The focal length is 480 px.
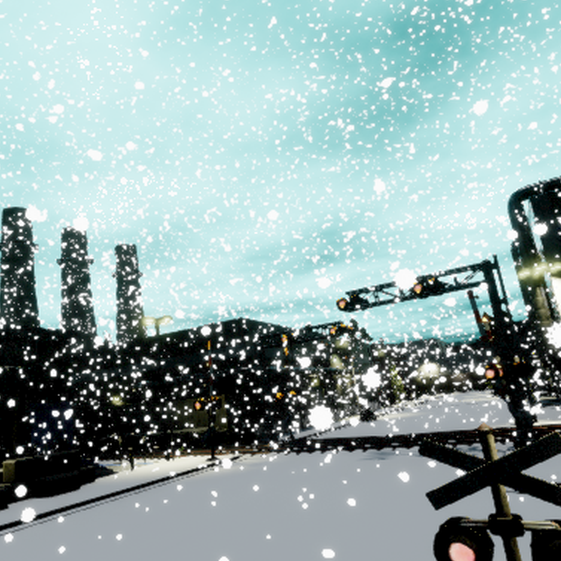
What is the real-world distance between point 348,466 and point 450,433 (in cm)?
1171

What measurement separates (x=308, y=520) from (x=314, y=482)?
6286mm

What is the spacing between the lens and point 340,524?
13643mm

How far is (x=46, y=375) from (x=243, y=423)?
16380 millimetres

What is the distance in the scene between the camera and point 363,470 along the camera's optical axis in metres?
22.5

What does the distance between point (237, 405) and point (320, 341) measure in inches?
976

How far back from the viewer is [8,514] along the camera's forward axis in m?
17.2

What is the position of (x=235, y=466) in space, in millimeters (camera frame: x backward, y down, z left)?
(-27763, 11140, 2833)

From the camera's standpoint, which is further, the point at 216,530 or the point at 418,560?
the point at 216,530

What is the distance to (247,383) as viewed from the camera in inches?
1657

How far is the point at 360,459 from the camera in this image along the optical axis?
2647 centimetres

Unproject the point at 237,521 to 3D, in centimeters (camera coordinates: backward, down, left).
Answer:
(-1473, 767, 146)

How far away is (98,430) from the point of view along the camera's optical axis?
4253 cm

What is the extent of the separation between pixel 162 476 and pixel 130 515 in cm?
737

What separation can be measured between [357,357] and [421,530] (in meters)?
64.5

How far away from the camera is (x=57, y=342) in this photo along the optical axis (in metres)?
36.6

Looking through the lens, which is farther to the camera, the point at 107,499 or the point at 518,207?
the point at 518,207

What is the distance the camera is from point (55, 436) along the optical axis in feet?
114

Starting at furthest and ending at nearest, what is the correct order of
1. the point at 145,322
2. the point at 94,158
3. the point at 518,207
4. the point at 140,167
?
the point at 518,207, the point at 145,322, the point at 140,167, the point at 94,158

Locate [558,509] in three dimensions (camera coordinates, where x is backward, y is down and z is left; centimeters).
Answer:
(-1376, 617, -721)

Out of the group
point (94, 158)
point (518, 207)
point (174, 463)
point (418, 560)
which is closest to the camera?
point (94, 158)

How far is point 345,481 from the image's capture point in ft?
63.5

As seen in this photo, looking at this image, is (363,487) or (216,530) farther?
(363,487)
